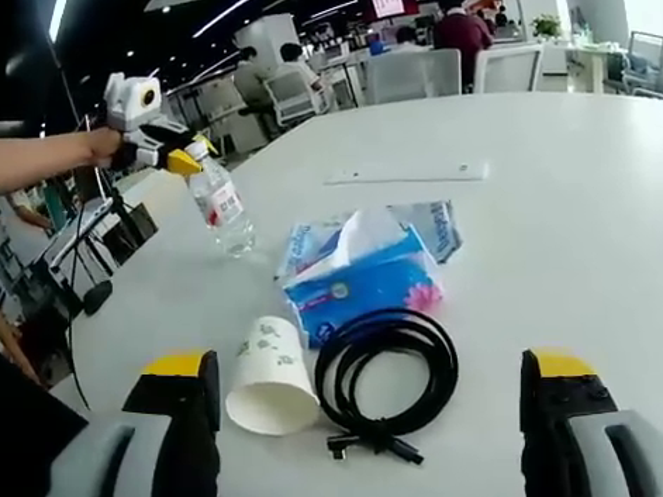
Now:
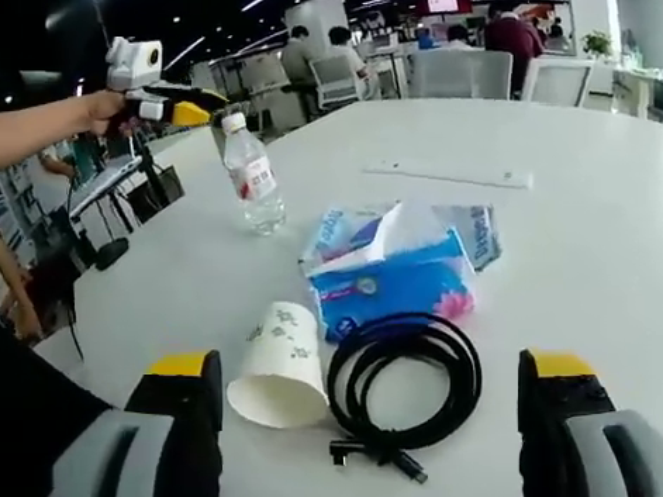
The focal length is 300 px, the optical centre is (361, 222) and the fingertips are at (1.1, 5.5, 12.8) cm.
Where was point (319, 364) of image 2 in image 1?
[305, 368]
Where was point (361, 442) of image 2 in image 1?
[355, 435]
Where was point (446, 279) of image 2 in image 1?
[412, 274]
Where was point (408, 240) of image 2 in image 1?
[370, 242]
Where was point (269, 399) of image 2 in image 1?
[264, 407]
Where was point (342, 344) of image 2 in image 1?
[324, 348]
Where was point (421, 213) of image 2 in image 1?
[379, 216]
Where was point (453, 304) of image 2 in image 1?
[422, 296]
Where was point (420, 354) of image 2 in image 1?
[398, 346]
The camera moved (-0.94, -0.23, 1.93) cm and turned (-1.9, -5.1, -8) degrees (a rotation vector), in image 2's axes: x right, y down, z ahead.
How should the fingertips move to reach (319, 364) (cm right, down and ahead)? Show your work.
Same point in image 1: (305, 368)
Lens distortion: too large to triangulate
Estimated depth ≈ 20.0 cm
Right of the camera ≈ -3.0 cm
Down from the camera ≈ 10.4 cm
Offset = (right, down, depth) - fingertips = (-3.0, 10.4, 20.0) - (1.1, 5.5, 12.8) = (-4.1, 4.9, 7.2) cm
Would the fingertips close on that exact spot? no
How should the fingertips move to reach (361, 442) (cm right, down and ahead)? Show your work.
Same point in image 1: (355, 435)
Lens distortion: too large to triangulate
Estimated depth ≈ 16.0 cm
Right of the camera ≈ 0.0 cm
Down from the camera ≈ 14.7 cm
Offset = (right, down, depth) - fingertips = (0.0, 14.7, 16.0) - (1.1, 5.5, 12.8) = (-1.1, 9.2, 3.2) cm
Would the fingertips close on that exact spot? no
